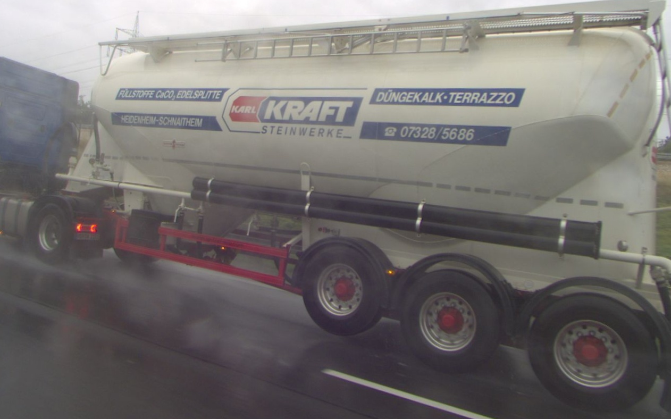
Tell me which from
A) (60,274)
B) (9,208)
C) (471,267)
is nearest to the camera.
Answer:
(471,267)

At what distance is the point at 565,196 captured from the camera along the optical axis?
554cm

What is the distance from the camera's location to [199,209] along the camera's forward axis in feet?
25.6

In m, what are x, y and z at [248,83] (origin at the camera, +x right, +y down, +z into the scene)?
(-1.18, -1.64, 7.02)

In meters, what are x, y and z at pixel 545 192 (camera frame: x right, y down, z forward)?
(2.13, -0.17, 5.59)

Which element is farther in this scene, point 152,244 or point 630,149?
point 152,244

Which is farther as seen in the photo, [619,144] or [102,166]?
[102,166]

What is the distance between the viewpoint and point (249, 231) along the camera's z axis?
295 inches

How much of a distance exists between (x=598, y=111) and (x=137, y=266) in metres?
6.60

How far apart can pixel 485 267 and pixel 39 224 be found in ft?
24.2

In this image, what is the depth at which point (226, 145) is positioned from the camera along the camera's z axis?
7187 mm

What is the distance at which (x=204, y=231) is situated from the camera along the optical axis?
7.24m

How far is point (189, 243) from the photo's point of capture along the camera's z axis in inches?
291

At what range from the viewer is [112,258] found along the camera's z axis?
315 inches

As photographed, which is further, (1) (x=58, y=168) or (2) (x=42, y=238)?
(1) (x=58, y=168)

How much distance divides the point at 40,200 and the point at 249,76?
223 inches

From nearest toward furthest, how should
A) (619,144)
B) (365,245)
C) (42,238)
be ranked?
(619,144) < (365,245) < (42,238)

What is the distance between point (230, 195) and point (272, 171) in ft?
2.68

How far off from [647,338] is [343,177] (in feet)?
11.2

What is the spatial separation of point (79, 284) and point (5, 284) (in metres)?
2.95

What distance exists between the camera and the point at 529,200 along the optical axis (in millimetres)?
5640

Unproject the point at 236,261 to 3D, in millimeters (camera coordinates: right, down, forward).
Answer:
(-1357, 688, 7105)

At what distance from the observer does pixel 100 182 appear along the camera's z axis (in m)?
8.69
